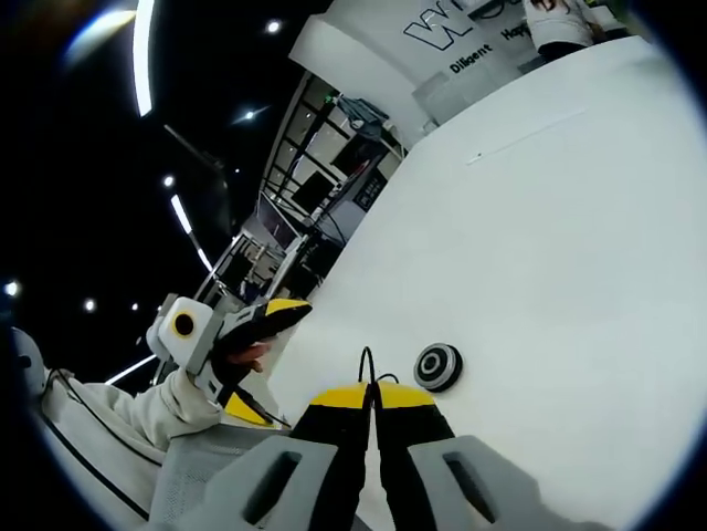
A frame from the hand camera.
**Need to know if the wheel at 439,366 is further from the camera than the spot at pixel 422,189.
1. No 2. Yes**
1. No

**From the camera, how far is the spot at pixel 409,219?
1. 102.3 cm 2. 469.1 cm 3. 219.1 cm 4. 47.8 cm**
4. 47.8 cm

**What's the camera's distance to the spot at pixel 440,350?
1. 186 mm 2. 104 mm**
1. 186 mm

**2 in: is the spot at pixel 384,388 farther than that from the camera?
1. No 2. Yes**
2. Yes

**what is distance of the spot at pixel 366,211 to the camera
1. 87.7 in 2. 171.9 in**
1. 87.7 in

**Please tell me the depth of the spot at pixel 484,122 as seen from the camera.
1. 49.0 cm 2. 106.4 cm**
1. 49.0 cm

